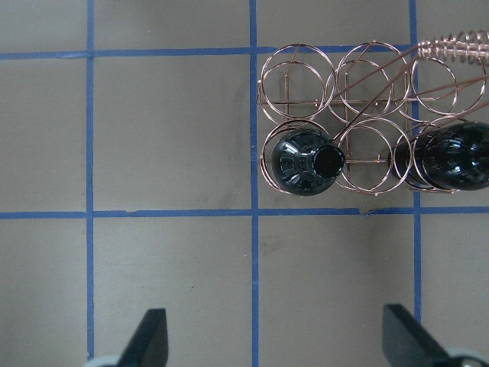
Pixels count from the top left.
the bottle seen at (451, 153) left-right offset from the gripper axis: right: 19 centimeters
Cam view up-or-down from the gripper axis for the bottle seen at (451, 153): up
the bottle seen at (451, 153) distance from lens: 36 centimeters
